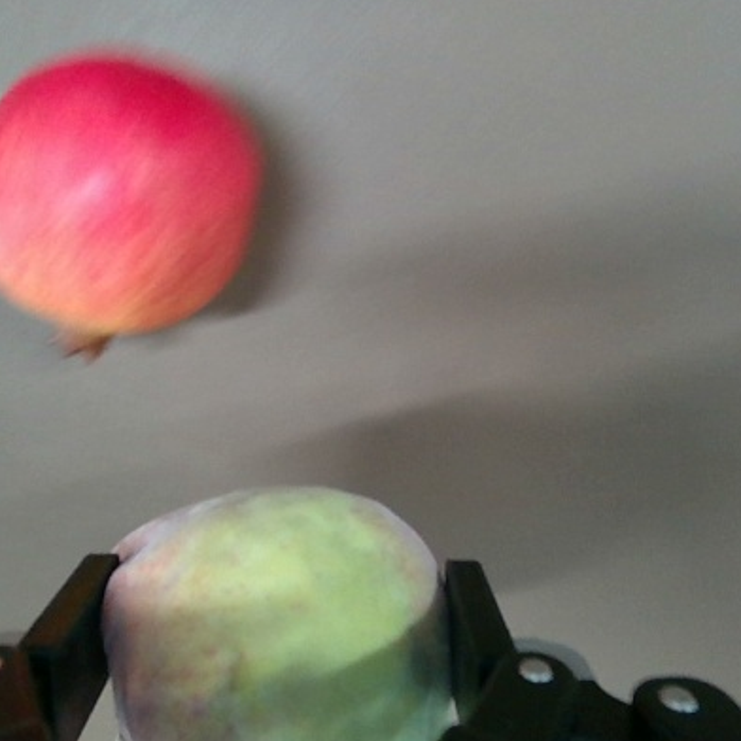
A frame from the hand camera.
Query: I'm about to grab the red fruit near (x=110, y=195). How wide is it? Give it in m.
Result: 0.073 m.
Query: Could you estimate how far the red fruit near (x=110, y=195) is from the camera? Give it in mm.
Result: 177 mm.
